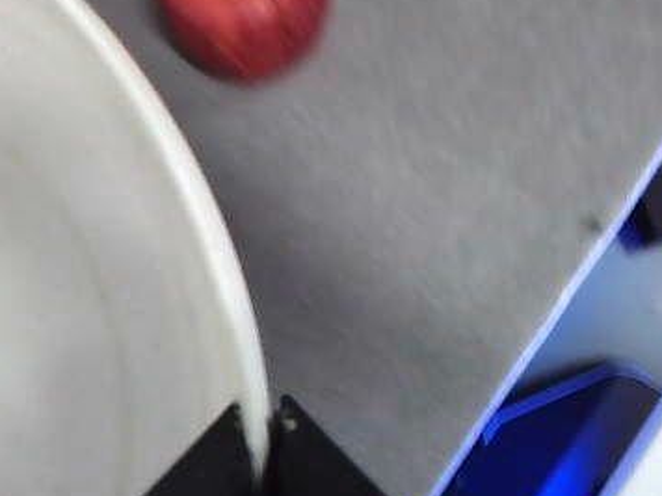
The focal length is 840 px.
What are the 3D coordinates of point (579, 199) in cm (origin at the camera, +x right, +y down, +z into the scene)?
(10.1, -2.0, 35.5)

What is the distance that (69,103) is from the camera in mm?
144

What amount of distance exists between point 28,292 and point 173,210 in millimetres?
49

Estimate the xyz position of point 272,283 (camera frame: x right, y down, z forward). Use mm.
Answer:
(-24, 15, 344)

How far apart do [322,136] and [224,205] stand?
52 mm

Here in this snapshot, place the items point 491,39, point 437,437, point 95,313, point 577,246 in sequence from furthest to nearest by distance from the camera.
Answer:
point 491,39, point 577,246, point 437,437, point 95,313

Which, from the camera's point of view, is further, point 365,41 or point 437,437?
point 365,41

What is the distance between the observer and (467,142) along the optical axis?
362 millimetres

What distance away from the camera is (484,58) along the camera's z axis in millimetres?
374

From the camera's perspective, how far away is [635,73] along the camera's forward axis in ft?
1.219

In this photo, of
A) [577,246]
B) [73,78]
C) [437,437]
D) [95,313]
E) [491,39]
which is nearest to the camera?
[73,78]

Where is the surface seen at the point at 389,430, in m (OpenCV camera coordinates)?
(0.022, 0.070, 0.327)

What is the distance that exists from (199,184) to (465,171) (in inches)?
10.04

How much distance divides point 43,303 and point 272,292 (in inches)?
7.14

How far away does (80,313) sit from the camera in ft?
0.532

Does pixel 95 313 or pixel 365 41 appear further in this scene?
pixel 365 41

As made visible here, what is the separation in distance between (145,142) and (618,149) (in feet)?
0.907

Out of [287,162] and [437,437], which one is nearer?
[437,437]

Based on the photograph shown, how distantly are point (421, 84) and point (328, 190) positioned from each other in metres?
0.063

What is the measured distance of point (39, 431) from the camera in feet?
0.561

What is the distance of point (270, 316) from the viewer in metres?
0.340

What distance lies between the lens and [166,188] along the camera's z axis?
0.135 m

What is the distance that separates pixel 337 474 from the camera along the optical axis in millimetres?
101
